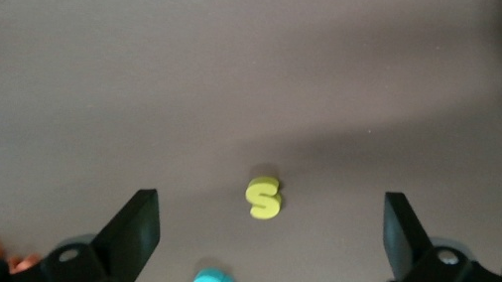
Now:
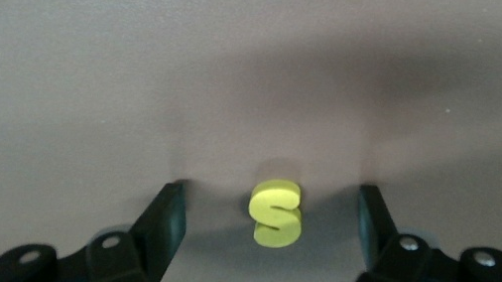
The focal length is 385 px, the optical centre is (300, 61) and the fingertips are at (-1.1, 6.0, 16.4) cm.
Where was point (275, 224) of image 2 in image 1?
[262, 204]
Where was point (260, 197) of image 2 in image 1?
[253, 188]
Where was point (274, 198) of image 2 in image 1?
[261, 189]
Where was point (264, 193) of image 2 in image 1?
[254, 185]
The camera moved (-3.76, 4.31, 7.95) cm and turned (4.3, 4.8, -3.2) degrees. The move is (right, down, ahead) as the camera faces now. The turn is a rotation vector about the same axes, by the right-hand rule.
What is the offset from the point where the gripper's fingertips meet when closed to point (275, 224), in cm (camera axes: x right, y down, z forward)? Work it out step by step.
Same point in image 1: (262, 204)
Lens distortion: small
With the camera's turn undone = (262, 204) rotated by (-4.3, -4.8, 3.2) degrees = (218, 237)
Shift in x = 218 - 275 = -57 px
Pixels from centre = 218 - 300 = -82 px
Depth = (focal length · move right - pixels from centre · move ahead) / shift = (385 · (-3.76) - (-82) · 7.95) / (-57) = (-1447.6 - (-651.9)) / (-57) = -795.7 / (-57) = 14.0 cm
Right of the camera = (x - centre x) · depth / focal length = (275 - 300) · 14.0 / 385 = -0.9 cm
Down from the camera = (y - centre y) · depth / focal length = (224 - 61) · 14.0 / 385 = 5.9 cm
Offset = (right, down, depth) - fingertips = (-0.9, 5.9, 14.0) - (-1.1, 6.0, 16.4) = (0.2, -0.1, -2.4) cm
Between the fingers? yes
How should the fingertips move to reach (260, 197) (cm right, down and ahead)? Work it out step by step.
Same point in image 1: (253, 188)
Lens distortion: small
With the camera's turn undone = (253, 188) rotated by (-4.3, -4.8, 3.2) degrees = (210, 219)
Shift in x = 210 - 260 = -50 px
Pixels from centre = 210 - 300 = -90 px
Depth = (focal length · move right - pixels from centre · move ahead) / shift = (385 · (-3.76) - (-90) · 7.95) / (-50) = (-1447.6 - (-715.5)) / (-50) = -732.1 / (-50) = 14.6 cm
Right of the camera = (x - centre x) · depth / focal length = (260 - 300) · 14.6 / 385 = -1.5 cm
Down from the camera = (y - centre y) · depth / focal length = (197 - 61) · 14.6 / 385 = 5.2 cm
Offset = (right, down, depth) - fingertips = (-1.5, 5.2, 14.6) - (-1.1, 6.0, 16.4) = (-0.4, -0.8, -1.8) cm
Between the fingers? yes
